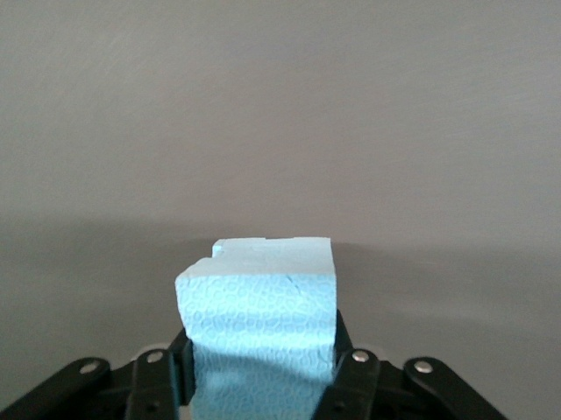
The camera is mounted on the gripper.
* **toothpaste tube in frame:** No
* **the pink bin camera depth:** No pink bin in this image
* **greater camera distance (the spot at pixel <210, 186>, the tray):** Tray not found
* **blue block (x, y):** <259, 327>
